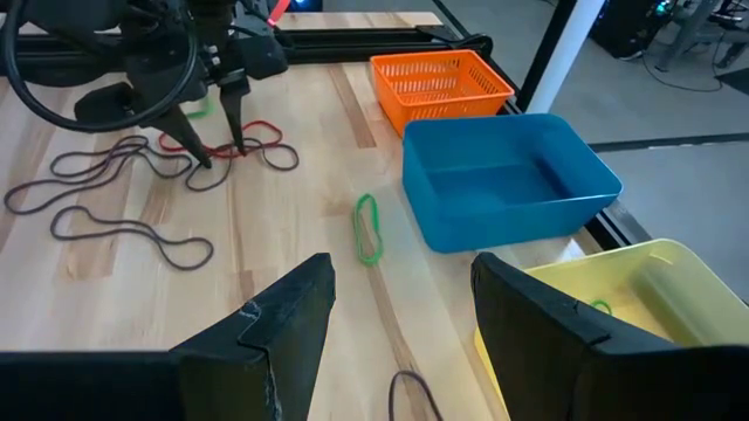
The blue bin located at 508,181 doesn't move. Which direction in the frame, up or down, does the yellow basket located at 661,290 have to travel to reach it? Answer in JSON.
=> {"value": "up"}
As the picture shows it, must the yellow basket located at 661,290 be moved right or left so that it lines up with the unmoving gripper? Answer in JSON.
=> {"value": "left"}
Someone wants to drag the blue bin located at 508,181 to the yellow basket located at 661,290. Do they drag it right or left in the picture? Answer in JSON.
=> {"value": "right"}
